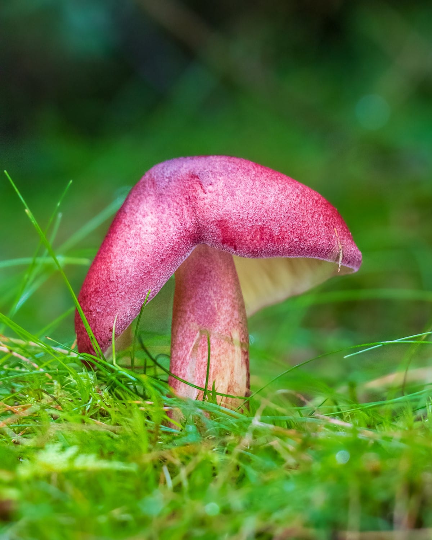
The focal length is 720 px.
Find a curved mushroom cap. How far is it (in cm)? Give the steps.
Position in the image: (220, 224)
Opposite edges: (93, 263), (337, 211)
Apparent size = √((337 − 93)² + (263 − 211)²) = 249 px
Real size ≈ 6.4 cm
Distance from the camera = focal length × real size / apparent size = 720 × 6.4 / 249 = 18.5 cm
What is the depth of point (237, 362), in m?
0.20
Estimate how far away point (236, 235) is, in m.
0.18
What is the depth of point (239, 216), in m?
0.18
